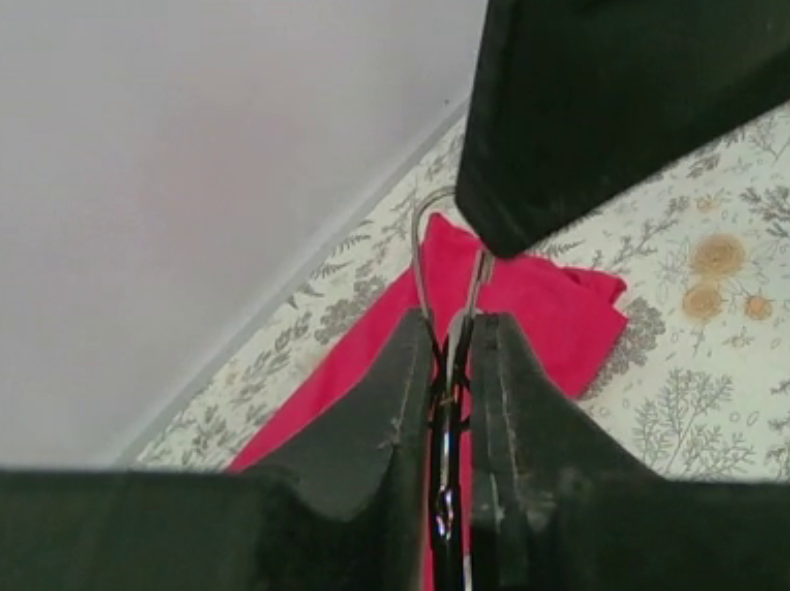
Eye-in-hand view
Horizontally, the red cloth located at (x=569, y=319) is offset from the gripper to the right.
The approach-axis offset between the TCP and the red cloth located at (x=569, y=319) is 24 cm.
